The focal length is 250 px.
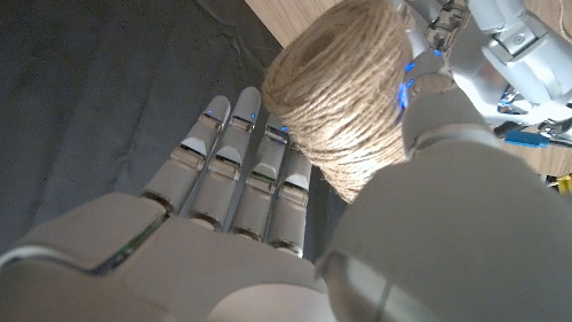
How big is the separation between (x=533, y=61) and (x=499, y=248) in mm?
183

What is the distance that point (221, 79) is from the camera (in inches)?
19.42

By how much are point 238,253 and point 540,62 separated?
0.211m

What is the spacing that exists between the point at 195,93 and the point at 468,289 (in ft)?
1.588

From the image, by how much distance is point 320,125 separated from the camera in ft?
0.377

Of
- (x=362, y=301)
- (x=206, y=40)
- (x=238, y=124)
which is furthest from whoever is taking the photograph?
(x=206, y=40)

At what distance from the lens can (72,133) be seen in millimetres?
351

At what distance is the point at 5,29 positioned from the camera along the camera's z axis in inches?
11.52

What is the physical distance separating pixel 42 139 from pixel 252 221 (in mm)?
403

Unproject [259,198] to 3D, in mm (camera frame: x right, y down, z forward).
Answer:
(-13, 16, 114)

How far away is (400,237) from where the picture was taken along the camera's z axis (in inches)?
1.95

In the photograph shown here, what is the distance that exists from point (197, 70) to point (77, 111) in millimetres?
201

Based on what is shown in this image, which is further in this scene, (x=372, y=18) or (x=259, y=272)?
(x=372, y=18)

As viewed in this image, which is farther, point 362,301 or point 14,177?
point 14,177

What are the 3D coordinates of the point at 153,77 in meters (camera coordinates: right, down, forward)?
(-0.223, -0.129, 0.413)

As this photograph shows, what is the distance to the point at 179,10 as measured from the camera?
1.391 ft

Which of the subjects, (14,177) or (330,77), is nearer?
(330,77)

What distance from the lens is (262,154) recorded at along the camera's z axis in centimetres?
12.9

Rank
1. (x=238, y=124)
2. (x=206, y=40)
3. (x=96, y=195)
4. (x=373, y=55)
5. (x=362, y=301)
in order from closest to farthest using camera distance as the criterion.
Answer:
1. (x=362, y=301)
2. (x=373, y=55)
3. (x=238, y=124)
4. (x=96, y=195)
5. (x=206, y=40)

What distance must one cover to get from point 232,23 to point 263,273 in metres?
0.515

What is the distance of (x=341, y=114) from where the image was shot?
0.363 feet

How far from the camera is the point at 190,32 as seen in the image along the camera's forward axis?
17.41 inches

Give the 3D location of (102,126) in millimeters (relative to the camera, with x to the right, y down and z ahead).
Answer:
(-289, -50, 374)
